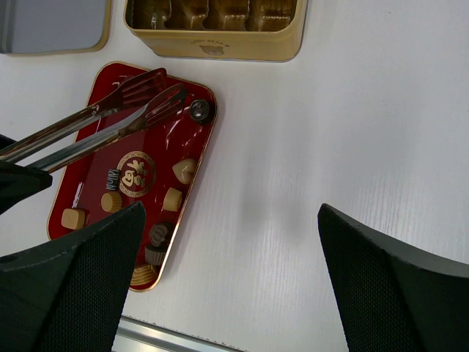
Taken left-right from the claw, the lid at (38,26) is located 27.6 cm left.
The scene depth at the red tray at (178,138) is 33.1 cm.
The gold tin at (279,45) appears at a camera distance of 27.3 cm.
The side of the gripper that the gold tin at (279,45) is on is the right.
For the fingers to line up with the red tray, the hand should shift 6.4 cm left.
